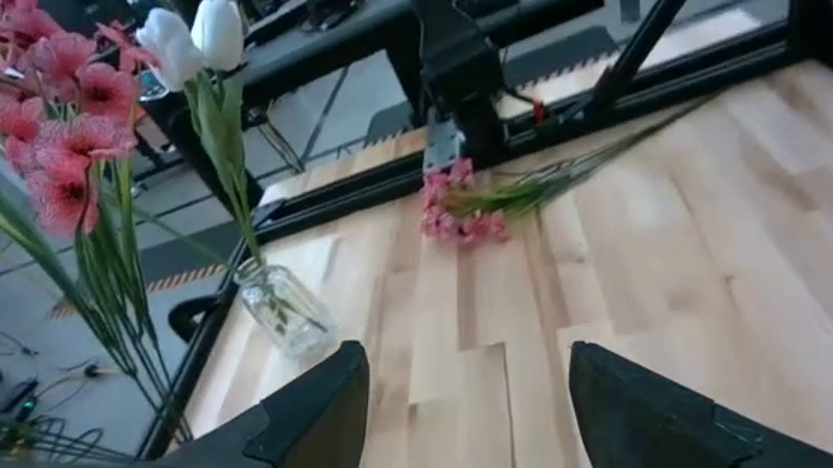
Along the direction of approach, how far does the white flower at (216, 29) lie ahead of the tips (cm)? Answer: That'd be 26.7 cm.
Aligning with the white flower at (216, 29). Lateral correction? Vertical correction (cm)? Answer: Translate 15.3 cm to the left and 10.0 cm up.
